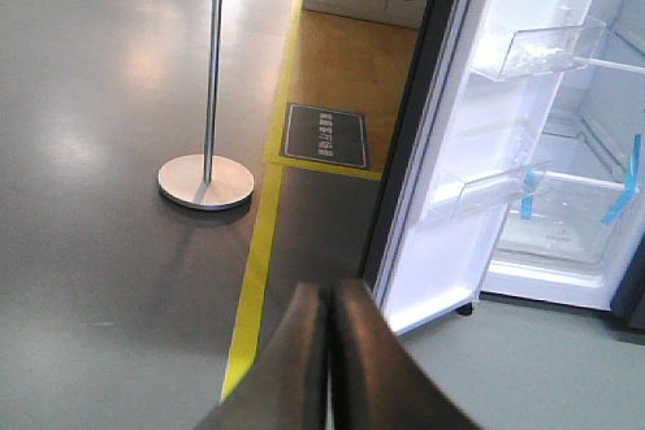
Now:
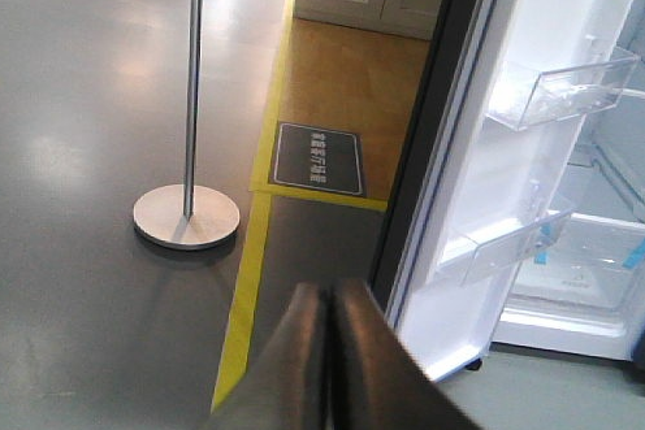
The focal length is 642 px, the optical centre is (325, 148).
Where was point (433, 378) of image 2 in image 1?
[428, 316]
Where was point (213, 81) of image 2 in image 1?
[226, 65]
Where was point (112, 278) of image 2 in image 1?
[140, 232]
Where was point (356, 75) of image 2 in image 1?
[361, 63]
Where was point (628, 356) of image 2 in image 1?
[607, 306]
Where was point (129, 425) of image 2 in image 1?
[160, 350]
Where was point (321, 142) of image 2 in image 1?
[329, 121]
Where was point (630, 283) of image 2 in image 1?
[607, 239]
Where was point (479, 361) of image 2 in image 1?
[470, 306]
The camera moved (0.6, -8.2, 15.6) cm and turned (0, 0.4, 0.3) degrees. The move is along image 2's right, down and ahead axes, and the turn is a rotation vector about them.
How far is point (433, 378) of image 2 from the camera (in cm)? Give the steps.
In image 1: (428, 316)
Lens distortion: small
With the camera's turn undone = (428, 316) rotated by (0, -0.4, -0.3) degrees = (424, 315)
Parallax in y = 315 - 378 = -63 px
Pixels from centre = 315 - 148 = 167 px
Depth = (focal length * move down - pixels from centre * move ahead) / parallax = (642 * (-8.2) - 167 * 15.6) / (-63) = (-5264.4 - 2605.2) / (-63) = -7869.6 / (-63) = 124.9 cm
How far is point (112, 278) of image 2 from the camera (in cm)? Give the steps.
In image 1: (140, 232)
Lens distortion: small
With the camera's turn undone = (140, 232) rotated by (0, -0.4, -0.3) degrees = (136, 233)
Parallax in y = 233 - 278 = -45 px
Pixels from centre = 233 - 148 = 85 px
Depth = (focal length * move down - pixels from centre * move ahead) / parallax = (642 * (-8.2) - 85 * 15.6) / (-45) = (-5264.4 - 1326) / (-45) = -6590.4 / (-45) = 146.5 cm
